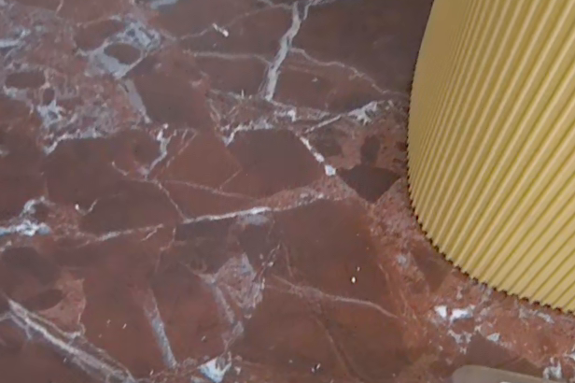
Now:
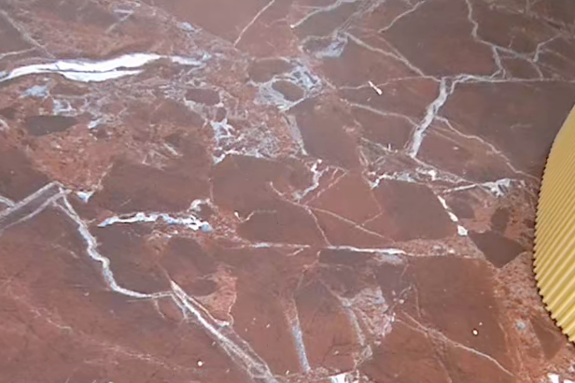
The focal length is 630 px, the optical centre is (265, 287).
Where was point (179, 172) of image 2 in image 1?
[6, 173]
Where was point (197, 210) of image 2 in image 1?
[31, 212]
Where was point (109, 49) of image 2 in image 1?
out of view
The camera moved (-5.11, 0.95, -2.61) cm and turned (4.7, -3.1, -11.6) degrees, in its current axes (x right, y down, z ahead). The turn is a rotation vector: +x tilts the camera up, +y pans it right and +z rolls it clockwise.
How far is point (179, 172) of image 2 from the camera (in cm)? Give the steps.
Match in image 1: (6, 173)
Lens distortion: small, but non-square pixels can throw off triangulation
Depth ≈ 33.8 cm
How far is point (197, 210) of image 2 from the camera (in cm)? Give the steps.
Match in image 1: (31, 212)
Lens distortion: small
With the camera's turn undone = (31, 212) rotated by (-4.7, 3.1, 11.6) degrees = (85, 224)
Parallax in x = 85 - 197 = -112 px
Pixels from centre = 85 - 265 = -180 px
Depth = (focal length · move right - pixels from centre · move ahead) / parallax = (630 · (-5.11) - (-180) · (-2.61)) / (-112) = (-3219.3 - 469.8) / (-112) = -3689.1 / (-112) = 32.9 cm
